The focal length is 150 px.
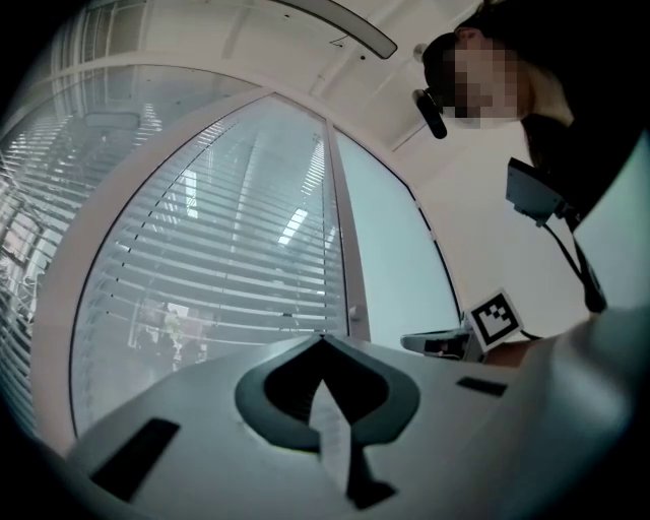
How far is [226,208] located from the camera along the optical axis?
0.737ft

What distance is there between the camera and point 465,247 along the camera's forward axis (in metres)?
1.002

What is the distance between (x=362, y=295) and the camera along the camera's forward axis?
0.984ft

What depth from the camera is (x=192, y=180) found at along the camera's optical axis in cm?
20.0

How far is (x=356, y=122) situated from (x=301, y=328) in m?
2.745

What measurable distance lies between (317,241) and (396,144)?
2.779 meters

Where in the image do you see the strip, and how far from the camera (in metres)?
[345, 254], 0.330 metres

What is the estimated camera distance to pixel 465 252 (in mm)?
995

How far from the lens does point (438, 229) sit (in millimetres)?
1230

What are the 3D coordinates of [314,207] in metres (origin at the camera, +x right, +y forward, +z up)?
(-0.024, 0.350, 0.121)

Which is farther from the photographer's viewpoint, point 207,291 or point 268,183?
point 268,183

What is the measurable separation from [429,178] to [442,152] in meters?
0.435

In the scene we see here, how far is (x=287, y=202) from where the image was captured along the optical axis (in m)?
0.310

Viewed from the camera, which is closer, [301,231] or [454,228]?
[301,231]

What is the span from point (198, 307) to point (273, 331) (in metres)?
0.102

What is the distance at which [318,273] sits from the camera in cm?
27.7

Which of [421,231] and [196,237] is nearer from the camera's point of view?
[196,237]

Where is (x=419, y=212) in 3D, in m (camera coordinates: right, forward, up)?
(0.789, 1.123, 0.384)
